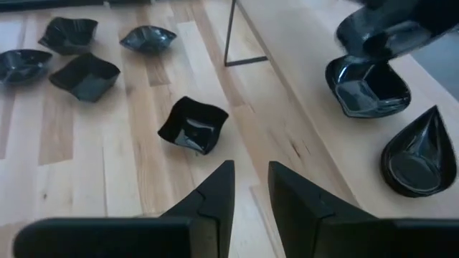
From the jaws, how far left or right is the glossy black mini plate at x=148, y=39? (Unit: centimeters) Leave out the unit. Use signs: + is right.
-17.3
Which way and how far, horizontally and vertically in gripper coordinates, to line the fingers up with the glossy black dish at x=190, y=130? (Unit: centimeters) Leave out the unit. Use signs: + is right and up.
(-7.6, -8.2)
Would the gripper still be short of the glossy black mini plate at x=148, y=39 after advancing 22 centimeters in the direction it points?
Yes.
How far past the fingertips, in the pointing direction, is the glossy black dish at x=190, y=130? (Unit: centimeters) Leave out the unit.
27.1
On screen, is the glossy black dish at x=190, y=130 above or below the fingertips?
Above.
